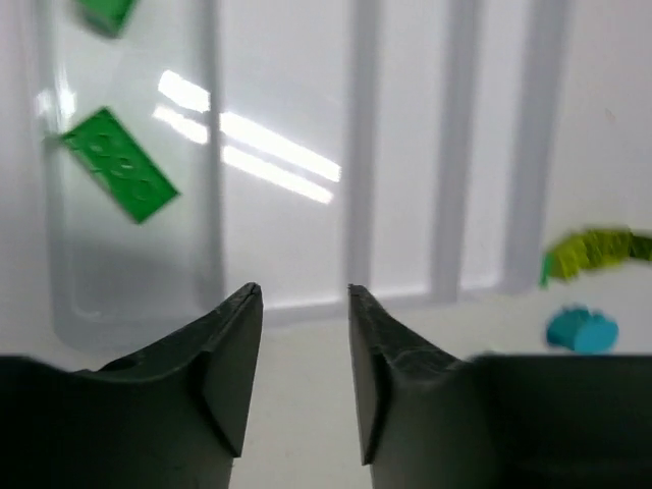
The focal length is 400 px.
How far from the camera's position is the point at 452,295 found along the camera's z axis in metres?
0.35

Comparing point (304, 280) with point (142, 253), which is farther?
point (304, 280)

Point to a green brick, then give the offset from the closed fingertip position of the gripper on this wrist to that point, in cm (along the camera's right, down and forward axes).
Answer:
(120,165), offset (-10.9, -6.5, 8.1)

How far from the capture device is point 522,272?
0.35m

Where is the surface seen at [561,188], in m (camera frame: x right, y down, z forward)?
(0.233, -0.057, 0.379)

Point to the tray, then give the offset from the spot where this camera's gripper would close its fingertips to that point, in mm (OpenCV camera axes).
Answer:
(351, 153), offset (30, -86, 143)

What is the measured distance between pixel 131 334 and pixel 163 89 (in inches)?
6.22

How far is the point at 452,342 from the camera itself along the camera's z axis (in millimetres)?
367

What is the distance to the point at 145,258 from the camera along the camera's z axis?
0.839ft

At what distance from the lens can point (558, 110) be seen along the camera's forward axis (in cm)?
35.5

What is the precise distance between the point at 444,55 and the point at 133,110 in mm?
226

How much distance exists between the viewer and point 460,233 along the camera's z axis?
342 mm

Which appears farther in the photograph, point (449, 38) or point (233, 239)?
point (449, 38)

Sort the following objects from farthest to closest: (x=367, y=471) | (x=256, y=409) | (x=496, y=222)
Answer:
(x=496, y=222) → (x=256, y=409) → (x=367, y=471)

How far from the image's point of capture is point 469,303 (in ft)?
1.20

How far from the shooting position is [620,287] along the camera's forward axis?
17.35 inches

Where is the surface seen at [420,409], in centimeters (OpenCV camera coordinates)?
(1.2, 2.0, 4.9)

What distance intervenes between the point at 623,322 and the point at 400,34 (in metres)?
0.41

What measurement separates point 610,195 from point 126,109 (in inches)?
17.60
